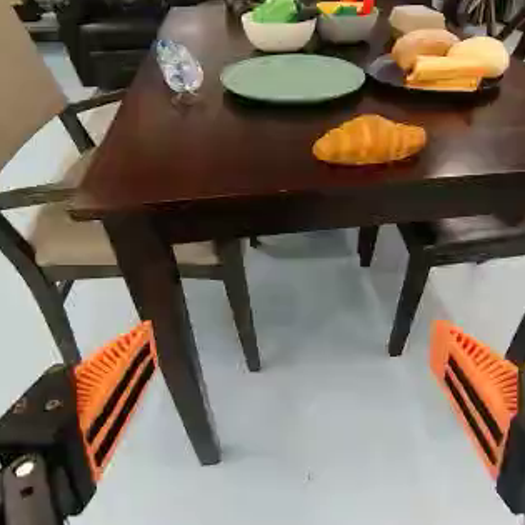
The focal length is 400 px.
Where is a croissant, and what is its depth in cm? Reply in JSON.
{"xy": [369, 139], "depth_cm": 47.0}
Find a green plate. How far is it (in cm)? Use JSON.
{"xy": [295, 79], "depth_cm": 72.2}
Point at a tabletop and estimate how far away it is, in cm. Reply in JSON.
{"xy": [244, 142], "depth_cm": 53.2}
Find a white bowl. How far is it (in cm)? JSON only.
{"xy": [279, 34], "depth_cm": 83.7}
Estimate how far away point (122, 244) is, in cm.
45.6
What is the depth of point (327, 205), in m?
0.466
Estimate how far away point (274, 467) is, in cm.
89.3
